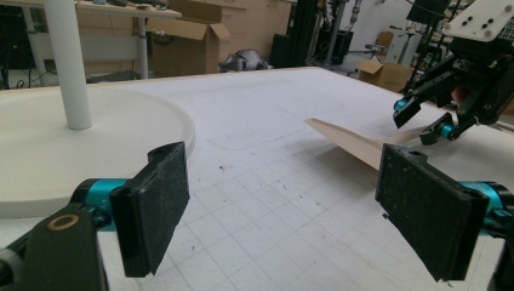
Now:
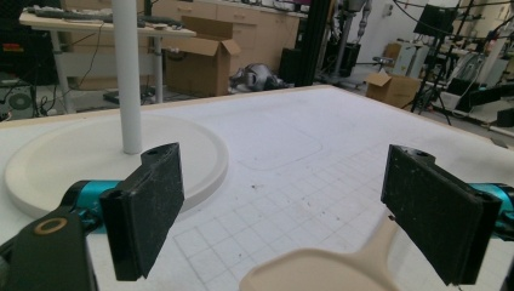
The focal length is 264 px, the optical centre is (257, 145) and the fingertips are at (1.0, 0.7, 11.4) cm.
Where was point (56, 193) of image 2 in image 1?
out of view
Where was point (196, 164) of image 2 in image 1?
[155, 140]
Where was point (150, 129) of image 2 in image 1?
[110, 104]
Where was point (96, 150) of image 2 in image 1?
[33, 125]
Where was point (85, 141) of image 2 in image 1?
[21, 114]
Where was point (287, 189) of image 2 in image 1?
[261, 171]
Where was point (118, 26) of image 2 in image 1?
out of view
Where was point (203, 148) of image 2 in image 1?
[166, 125]
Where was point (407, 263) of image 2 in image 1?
[396, 256]
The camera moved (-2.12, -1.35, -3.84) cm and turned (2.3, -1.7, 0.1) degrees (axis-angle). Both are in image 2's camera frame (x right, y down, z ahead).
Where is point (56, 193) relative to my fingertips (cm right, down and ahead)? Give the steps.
Same point in image 1: out of view, so can't triangulate
Estimated depth: about 21.3 cm
Right of the camera: about -16.4 cm
Down from the camera: about 3.9 cm
Offset = (right, down, depth) - fingertips = (-16.4, 3.9, 21.3) - (1.0, 0.7, 11.4) = (-17.4, 3.2, 9.9) cm
Would the fingertips close on that exact spot? no
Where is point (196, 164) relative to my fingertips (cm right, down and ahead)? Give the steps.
Same point in image 1: (155, 140)
Lens distortion: small
Corrected for the turn = (155, 140) rotated by (-2.3, 1.7, -0.1) degrees = (164, 151)
Disparity in x = 164 - 196 = -32 px
Pixels from centre = 164 - 257 = -93 px
Depth = (focal length * move right - pixels from centre * move ahead) / disparity = (264 * (-2.12) - (-93) * (-3.84)) / (-32) = (-559.68 - 357.12) / (-32) = -916.8 / (-32) = 28.6 cm
Right of the camera = (x - centre x) * depth / focal length = (196 - 257) * 28.6 / 264 = -6.6 cm
Down from the camera = (y - centre y) * depth / focal length = (164 - 145) * 28.6 / 264 = 2.1 cm
Offset = (right, down, depth) - fingertips = (-6.6, 2.1, 28.6) - (1.0, 0.7, 11.4) = (-7.6, 1.4, 17.2) cm
Would the fingertips close on that exact spot? no
